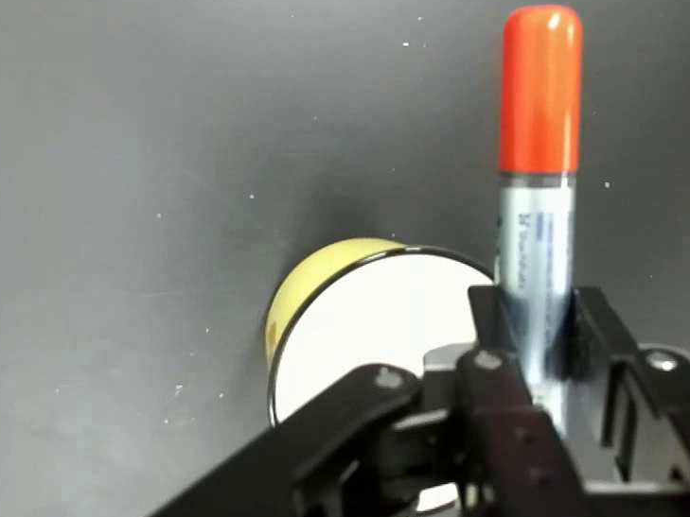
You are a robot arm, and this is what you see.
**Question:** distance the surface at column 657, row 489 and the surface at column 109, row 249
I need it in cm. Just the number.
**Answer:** 24.9

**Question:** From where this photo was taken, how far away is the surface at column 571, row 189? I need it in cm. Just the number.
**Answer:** 15.5

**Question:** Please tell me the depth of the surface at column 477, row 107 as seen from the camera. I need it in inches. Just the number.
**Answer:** 12.4

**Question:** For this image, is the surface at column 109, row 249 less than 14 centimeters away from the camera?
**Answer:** nope

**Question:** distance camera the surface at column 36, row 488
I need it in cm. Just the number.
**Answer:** 30.6

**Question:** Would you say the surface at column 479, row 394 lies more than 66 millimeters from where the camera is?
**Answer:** yep

